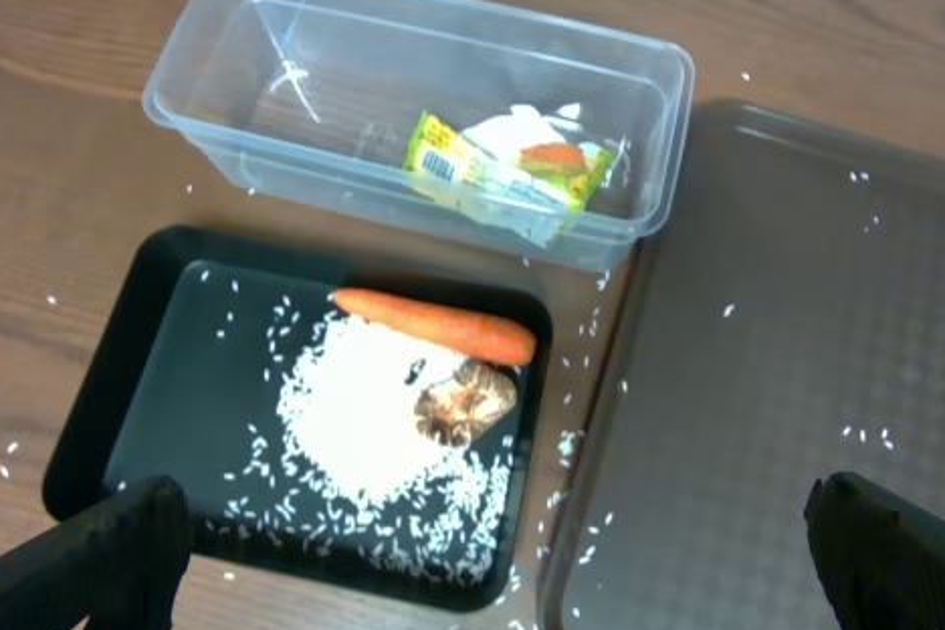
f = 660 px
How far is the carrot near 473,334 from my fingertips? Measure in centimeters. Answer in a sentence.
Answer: The gap is 31.8 cm.
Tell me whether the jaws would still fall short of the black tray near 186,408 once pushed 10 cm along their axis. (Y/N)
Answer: Y
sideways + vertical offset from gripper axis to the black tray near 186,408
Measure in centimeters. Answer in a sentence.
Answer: Move 20.3 cm to the left and 18.8 cm down.
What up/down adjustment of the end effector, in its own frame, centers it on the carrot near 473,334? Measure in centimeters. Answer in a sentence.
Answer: The gripper's vertical error to the carrot near 473,334, expressed in its own frame, is 14.2 cm down.
